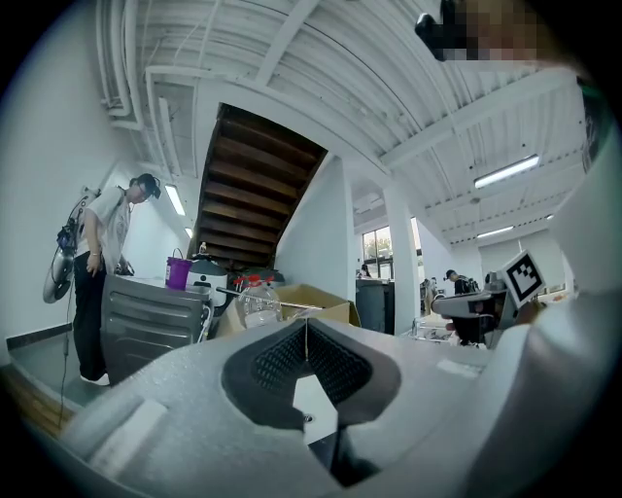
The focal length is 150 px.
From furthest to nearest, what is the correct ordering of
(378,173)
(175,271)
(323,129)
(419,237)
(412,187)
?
(419,237) → (412,187) → (378,173) → (323,129) → (175,271)

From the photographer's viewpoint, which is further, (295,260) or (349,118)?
(295,260)

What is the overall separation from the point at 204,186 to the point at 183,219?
9.452ft

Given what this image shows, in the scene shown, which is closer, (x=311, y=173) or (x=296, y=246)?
(x=311, y=173)

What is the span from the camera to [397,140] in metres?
1.441

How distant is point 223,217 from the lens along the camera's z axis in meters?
1.916

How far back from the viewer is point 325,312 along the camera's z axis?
0.699 meters

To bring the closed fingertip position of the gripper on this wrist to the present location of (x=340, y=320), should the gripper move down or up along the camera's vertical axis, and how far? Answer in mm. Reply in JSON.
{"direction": "down", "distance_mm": 348}

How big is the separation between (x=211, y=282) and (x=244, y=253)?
1327 millimetres

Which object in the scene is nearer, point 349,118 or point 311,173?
point 349,118

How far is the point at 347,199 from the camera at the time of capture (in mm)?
1410

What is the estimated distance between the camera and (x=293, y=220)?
244.5cm

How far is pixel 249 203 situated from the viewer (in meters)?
1.809

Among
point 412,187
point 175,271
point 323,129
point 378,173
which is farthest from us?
point 412,187

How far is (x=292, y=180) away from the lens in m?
1.841

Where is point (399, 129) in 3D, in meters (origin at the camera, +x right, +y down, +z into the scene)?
(1.060, -1.377, 1.281)

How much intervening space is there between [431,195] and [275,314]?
3336mm

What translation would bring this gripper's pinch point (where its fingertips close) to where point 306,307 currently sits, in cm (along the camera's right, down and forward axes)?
(-2.6, 33.7, 79.2)

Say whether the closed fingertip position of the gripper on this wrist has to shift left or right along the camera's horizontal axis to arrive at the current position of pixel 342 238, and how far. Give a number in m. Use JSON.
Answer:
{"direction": "right", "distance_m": 0.299}

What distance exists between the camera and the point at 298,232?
216.5 centimetres

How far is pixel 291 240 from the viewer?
234.5 centimetres

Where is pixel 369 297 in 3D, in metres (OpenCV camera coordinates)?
(0.606, 0.502, 1.369)

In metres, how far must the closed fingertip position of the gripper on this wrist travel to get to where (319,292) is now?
0.990

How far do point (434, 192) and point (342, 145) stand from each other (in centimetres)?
220.6

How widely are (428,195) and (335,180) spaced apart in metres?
2.155

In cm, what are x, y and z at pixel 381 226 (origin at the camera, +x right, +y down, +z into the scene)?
(349.5, -102.4, 666.4)

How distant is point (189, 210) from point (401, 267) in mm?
4660
